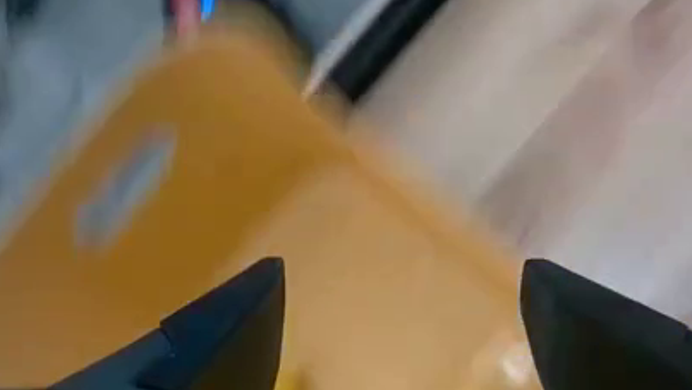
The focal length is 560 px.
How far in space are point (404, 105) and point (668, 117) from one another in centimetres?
13.4

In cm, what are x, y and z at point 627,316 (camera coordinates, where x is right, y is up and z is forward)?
(4.0, -1.7, 7.8)

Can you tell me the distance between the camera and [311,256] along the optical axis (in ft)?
1.011

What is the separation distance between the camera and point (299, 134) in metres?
0.277

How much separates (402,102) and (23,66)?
8.019 feet

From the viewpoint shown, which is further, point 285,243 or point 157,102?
point 285,243

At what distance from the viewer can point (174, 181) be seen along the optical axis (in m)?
0.278

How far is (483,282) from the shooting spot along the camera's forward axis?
26.1cm

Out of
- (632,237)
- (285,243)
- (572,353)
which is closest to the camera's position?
(572,353)

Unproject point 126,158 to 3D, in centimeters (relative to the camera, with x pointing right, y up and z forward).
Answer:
(-10.2, 1.7, 26.0)

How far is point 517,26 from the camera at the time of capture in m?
0.301

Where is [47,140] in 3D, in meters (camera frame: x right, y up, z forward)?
(-1.089, 0.201, 2.037)

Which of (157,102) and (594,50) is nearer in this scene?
(157,102)

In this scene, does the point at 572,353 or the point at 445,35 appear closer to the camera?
the point at 572,353

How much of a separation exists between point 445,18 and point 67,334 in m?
0.262

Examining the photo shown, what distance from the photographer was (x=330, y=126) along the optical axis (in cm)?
25.9

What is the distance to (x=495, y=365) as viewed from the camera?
247 millimetres

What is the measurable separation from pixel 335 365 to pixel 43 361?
13.5cm

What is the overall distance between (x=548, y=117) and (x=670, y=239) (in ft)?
0.264

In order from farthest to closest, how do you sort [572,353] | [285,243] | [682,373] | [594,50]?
[285,243]
[594,50]
[572,353]
[682,373]

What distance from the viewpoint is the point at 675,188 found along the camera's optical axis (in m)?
0.239

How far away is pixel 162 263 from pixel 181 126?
0.084 m

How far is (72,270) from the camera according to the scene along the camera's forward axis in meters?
0.271
